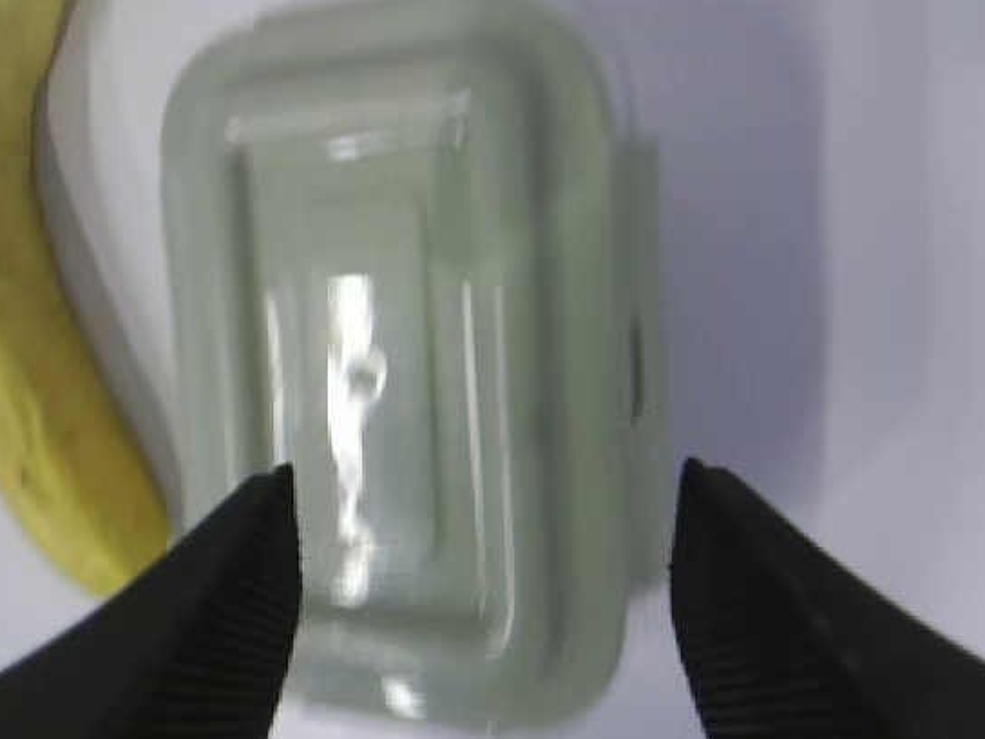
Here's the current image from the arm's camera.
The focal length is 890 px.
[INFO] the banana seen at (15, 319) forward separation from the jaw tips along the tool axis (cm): 13.9
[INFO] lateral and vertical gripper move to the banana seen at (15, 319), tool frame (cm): left: 13.0 / down: 2.7
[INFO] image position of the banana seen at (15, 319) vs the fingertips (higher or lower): higher
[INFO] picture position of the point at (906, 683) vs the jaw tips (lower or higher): lower
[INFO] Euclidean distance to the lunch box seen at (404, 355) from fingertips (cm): 6.1
